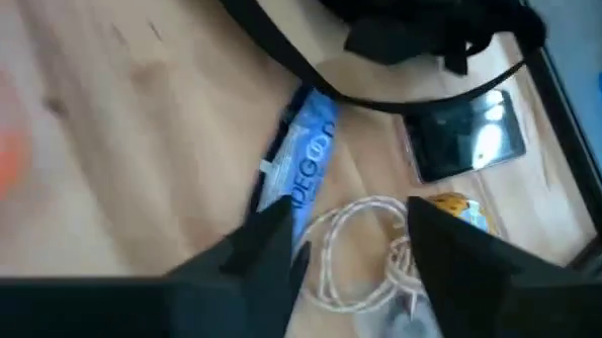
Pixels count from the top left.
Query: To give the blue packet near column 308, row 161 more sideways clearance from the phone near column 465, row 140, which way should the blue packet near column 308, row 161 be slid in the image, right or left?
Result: left
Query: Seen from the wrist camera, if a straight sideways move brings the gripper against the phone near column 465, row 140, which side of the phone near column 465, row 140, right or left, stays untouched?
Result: right
